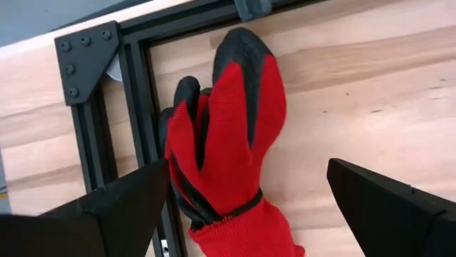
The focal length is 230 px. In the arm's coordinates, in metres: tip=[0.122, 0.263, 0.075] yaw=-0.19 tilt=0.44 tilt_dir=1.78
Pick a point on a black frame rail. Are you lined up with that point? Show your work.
Black frame rail: at (87, 47)
Where the gripper would land: (256, 164)
Error right in the image ≈ -0.144 m
Error up in the image ≈ 0.096 m
Image right, in the arm's axes = (cos(yaw), sin(yaw)) = (cos(-0.19), sin(-0.19)) = (0.982, -0.189)
Image up, in the arm's axes = (-sin(yaw), cos(yaw)) = (0.189, 0.982)
Move = error right × image right + error up × image up = -0.144 × (0.982, -0.189) + 0.096 × (0.189, 0.982) = (-0.123, 0.121) m
New position = tip + move = (0.122, 0.263) + (-0.123, 0.121) = (-0.001, 0.384) m
Distance to move = √((-0.123)² + 0.121²) = 0.173 m
Lined up (within 0.02 m)? 0.173 ≥ 0.02, so no
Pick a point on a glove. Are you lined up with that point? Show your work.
Glove: at (222, 124)
Where the gripper would land: (256, 164)
Error right in the image ≈ -0.017 m
Error up in the image ≈ 0.023 m
Image right, in the arm's axes = (cos(yaw), sin(yaw)) = (cos(-0.19), sin(-0.19)) = (0.982, -0.189)
Image up, in the arm's axes = (-sin(yaw), cos(yaw)) = (0.189, 0.982)
Move = error right × image right + error up × image up = -0.017 × (0.982, -0.189) + 0.023 × (0.189, 0.982) = (-0.012, 0.026) m
New position = tip + move = (0.122, 0.263) + (-0.012, 0.026) = (0.110, 0.289) m
Distance to move = √((-0.012)² + 0.026²) = 0.029 m
Lined up (within 0.02 m)? 0.029 ≥ 0.02, so no
